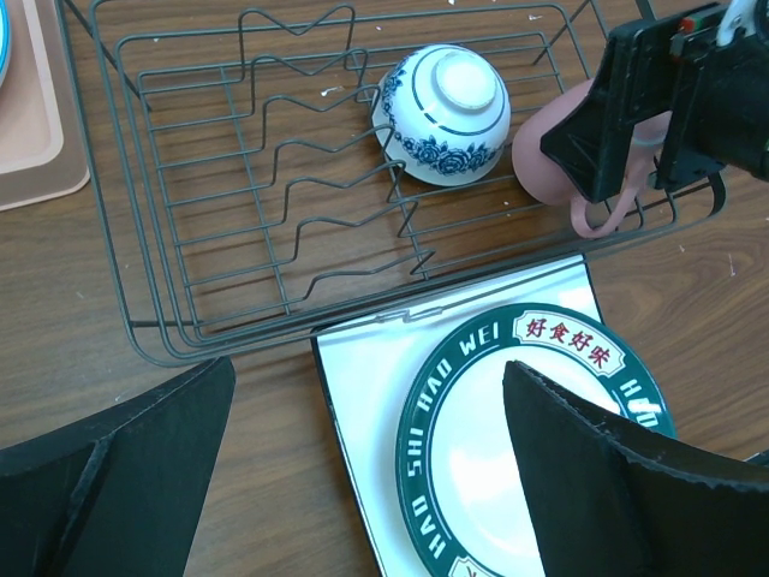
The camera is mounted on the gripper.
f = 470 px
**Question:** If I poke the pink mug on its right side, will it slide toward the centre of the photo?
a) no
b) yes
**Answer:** b) yes

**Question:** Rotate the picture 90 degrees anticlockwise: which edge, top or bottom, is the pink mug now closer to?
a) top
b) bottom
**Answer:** a) top

